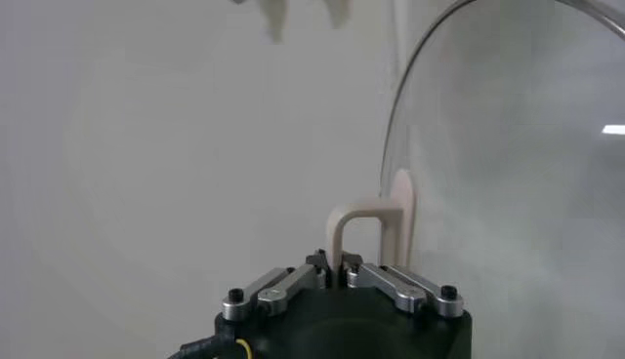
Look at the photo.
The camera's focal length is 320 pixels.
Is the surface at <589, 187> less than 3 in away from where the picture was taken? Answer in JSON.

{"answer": false}

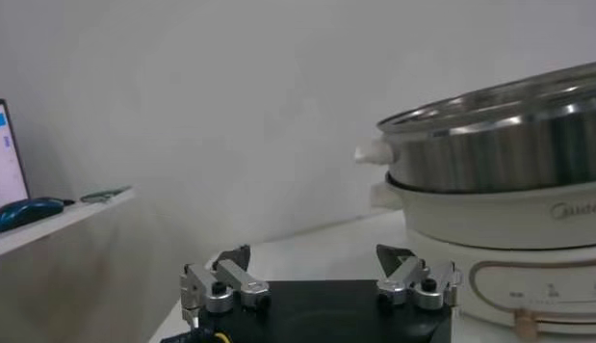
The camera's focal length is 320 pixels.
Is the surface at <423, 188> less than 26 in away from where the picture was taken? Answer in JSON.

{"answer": true}

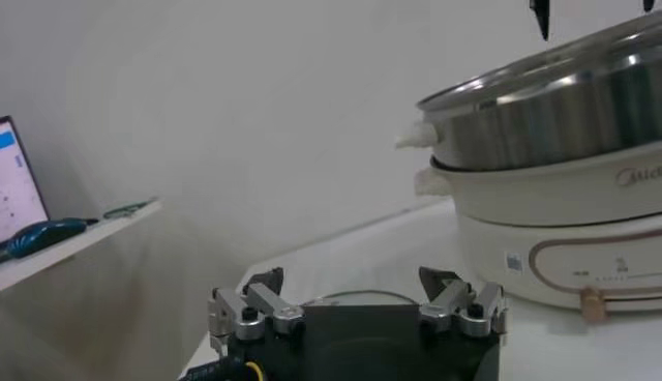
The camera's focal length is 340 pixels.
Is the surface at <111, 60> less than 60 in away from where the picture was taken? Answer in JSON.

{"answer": true}

